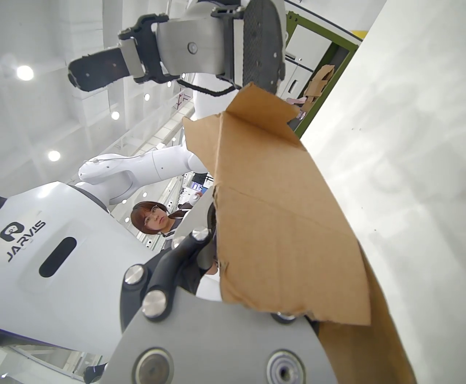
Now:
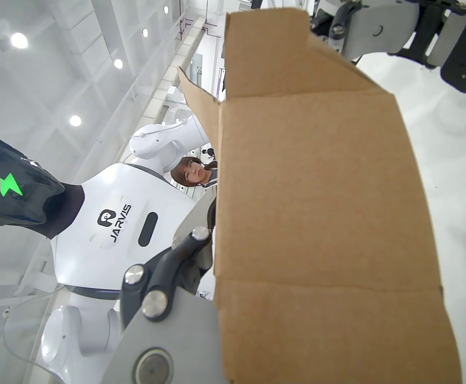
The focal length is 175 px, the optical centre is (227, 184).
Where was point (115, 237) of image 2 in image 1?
[11, 255]
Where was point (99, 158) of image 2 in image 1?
hidden
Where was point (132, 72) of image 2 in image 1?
[126, 125]
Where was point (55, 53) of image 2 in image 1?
[57, 93]
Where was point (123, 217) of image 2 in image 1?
[31, 234]
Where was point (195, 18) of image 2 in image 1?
[192, 95]
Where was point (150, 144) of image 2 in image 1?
[99, 170]
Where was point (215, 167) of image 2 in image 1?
[180, 216]
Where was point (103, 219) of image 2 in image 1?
[7, 232]
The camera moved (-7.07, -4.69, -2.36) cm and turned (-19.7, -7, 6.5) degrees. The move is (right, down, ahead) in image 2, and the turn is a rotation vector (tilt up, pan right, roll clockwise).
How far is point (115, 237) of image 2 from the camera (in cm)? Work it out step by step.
Same point in image 1: (11, 255)
Lens distortion: too large to triangulate
Depth ≈ 31.3 cm
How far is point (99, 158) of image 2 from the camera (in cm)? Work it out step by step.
Same point in image 1: hidden, so can't triangulate
Depth ≈ 415.7 cm
